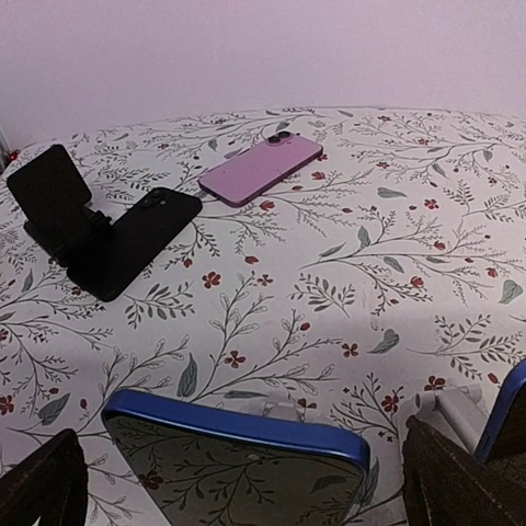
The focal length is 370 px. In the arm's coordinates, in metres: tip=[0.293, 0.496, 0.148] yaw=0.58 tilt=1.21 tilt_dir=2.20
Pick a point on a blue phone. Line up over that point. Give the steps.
Blue phone: at (212, 466)
Spot straight below the gripper: (244, 451)
Gap right in the image ≈ -0.007 m
Gap up in the image ≈ -0.006 m
Image right, in the arm's axes = (cos(yaw), sin(yaw)) = (cos(0.58), sin(0.58)) = (0.836, 0.548)
Image up, in the arm's axes = (-sin(yaw), cos(yaw)) = (-0.548, 0.836)
Move = gap right × image right + gap up × image up = -0.007 × (0.836, 0.548) + (-0.006) × (-0.548, 0.836) = (-0.003, -0.009) m
Target = tip + move = (0.293, 0.496) + (-0.003, -0.009) = (0.290, 0.487) m
Length of the move = √((-0.003)² + (-0.009)²) = 0.009 m
Already lined up (within 0.02 m)? 0.009 < 0.02, so yes
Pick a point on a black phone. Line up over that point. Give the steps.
Black phone: at (110, 263)
Spot straight below the gripper: (244, 451)
Gap right in the image ≈ -0.140 m
Gap up in the image ≈ 0.208 m
Image right, in the arm's axes = (cos(yaw), sin(yaw)) = (cos(0.58), sin(0.58)) = (0.836, 0.548)
Image up, in the arm's axes = (-sin(yaw), cos(yaw)) = (-0.548, 0.836)
Move = gap right × image right + gap up × image up = -0.140 × (0.836, 0.548) + 0.208 × (-0.548, 0.836) = (-0.231, 0.097) m
Target = tip + move = (0.293, 0.496) + (-0.231, 0.097) = (0.062, 0.593) m
Length of the move = √((-0.231)² + 0.097²) = 0.251 m
Already lined up (within 0.02 m)? 0.251 ≥ 0.02, so no
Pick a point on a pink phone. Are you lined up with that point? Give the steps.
Pink phone: at (236, 181)
Spot straight below the gripper: (244, 451)
Gap right in the image ≈ -0.018 m
Gap up in the image ≈ 0.310 m
Image right, in the arm's axes = (cos(yaw), sin(yaw)) = (cos(0.58), sin(0.58)) = (0.836, 0.548)
Image up, in the arm's axes = (-sin(yaw), cos(yaw)) = (-0.548, 0.836)
Move = gap right × image right + gap up × image up = -0.018 × (0.836, 0.548) + 0.310 × (-0.548, 0.836) = (-0.185, 0.249) m
Target = tip + move = (0.293, 0.496) + (-0.185, 0.249) = (0.108, 0.745) m
Length of the move = √((-0.185)² + 0.249²) = 0.310 m
Lined up (within 0.02 m)? 0.310 ≥ 0.02, so no
